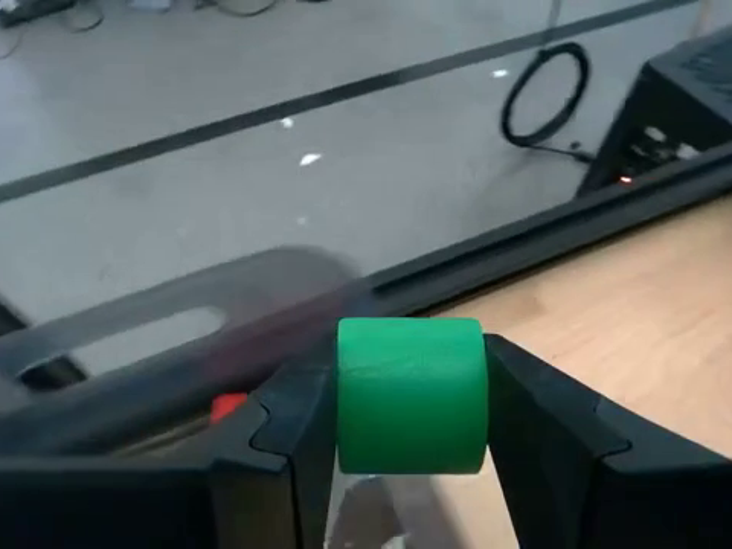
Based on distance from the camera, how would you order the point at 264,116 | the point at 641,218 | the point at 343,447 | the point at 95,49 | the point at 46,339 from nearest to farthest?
the point at 343,447
the point at 46,339
the point at 641,218
the point at 264,116
the point at 95,49

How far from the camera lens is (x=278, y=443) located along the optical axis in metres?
0.062

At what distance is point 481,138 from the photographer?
1455mm

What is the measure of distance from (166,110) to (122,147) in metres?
0.187

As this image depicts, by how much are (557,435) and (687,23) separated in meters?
2.262

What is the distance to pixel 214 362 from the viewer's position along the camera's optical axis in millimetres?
170

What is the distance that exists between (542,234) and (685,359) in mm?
78

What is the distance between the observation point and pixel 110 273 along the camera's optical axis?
121.0 cm

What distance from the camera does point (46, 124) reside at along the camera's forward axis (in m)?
1.501

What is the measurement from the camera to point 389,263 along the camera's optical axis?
122.3 centimetres

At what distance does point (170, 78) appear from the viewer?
1.613 m

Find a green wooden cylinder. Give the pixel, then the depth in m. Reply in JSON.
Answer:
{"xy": [410, 395], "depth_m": 0.095}

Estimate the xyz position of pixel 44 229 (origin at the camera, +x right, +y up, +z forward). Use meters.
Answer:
(-0.845, 0.118, 1.283)

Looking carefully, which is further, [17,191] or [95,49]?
[95,49]

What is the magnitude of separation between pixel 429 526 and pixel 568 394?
0.383 feet

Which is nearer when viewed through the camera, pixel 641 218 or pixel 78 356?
pixel 78 356

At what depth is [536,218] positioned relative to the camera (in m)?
0.220

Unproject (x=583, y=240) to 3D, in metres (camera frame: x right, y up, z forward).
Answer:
(0.097, 0.015, 0.222)
